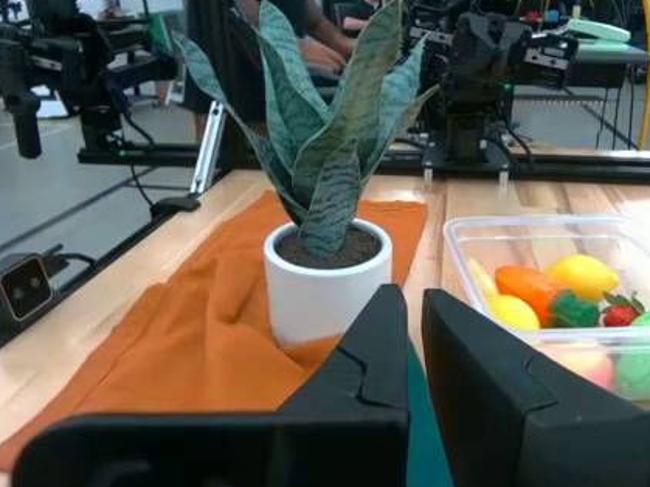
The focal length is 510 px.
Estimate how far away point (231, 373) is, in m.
0.332
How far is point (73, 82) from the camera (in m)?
0.666
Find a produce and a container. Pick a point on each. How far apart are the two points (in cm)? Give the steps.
Produce: pixel (577, 270), depth ~ 40.0 cm
Container: pixel (649, 363), depth ~ 28.6 cm
Gap in the image plane ~ 4.3 cm
Depth gap = 40.0 - 28.6 = 11.4 cm
Straight-line distance = sqrt(gap in the image plane**2 + depth gap**2) = sqrt(4.3**2 + 11.4**2) = 12.2 cm
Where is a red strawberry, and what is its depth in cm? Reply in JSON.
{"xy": [622, 312], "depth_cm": 35.3}
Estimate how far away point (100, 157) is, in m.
0.802
